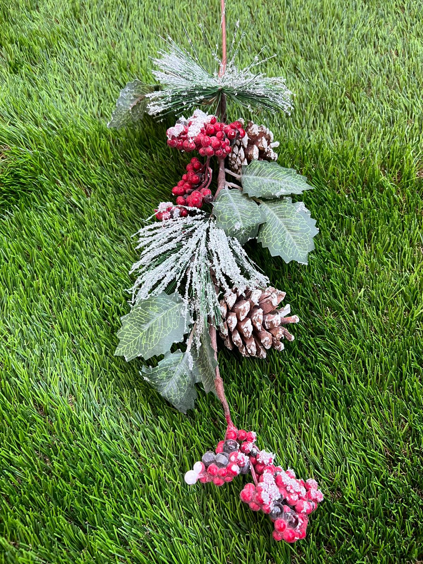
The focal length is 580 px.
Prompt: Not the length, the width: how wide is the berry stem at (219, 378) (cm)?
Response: 0.5

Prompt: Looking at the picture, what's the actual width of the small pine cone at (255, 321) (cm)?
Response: 5.6

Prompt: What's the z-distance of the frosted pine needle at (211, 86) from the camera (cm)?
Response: 48.3

